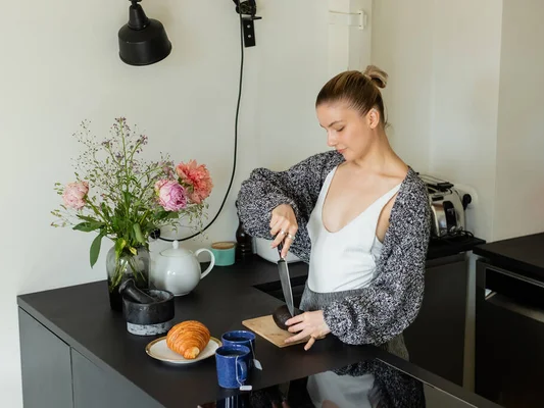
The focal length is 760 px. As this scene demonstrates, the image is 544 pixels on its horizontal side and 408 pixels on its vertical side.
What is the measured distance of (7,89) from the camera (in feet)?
6.74

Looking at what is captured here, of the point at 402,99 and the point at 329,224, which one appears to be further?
the point at 402,99

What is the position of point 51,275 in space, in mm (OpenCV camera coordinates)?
(-640, 209, 2202)

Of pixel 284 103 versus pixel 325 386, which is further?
pixel 284 103

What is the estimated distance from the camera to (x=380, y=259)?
1866 millimetres

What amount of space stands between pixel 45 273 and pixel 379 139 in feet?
3.38

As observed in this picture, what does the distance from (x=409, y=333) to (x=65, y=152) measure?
127 cm

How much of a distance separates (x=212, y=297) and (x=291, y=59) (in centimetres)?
89

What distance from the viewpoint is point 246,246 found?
2540mm

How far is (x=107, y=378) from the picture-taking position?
1698 millimetres

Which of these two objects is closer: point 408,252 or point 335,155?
point 408,252

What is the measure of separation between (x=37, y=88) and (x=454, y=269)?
153cm

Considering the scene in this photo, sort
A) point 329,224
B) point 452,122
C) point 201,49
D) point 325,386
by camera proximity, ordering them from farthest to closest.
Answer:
point 452,122
point 201,49
point 329,224
point 325,386

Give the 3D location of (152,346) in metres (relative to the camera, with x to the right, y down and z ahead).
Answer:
(-0.28, 0.33, 1.75)

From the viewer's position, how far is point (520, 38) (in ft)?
8.90

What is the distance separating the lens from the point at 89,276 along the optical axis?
2.28 metres

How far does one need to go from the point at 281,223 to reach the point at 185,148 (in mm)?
649

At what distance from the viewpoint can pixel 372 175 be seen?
195cm

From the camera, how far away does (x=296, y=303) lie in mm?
2298

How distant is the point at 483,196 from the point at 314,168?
3.13 ft

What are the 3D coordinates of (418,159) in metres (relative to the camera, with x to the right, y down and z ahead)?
(0.59, -0.18, 3.01)

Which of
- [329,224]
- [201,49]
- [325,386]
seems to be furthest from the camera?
[201,49]

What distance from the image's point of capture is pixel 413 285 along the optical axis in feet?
5.80
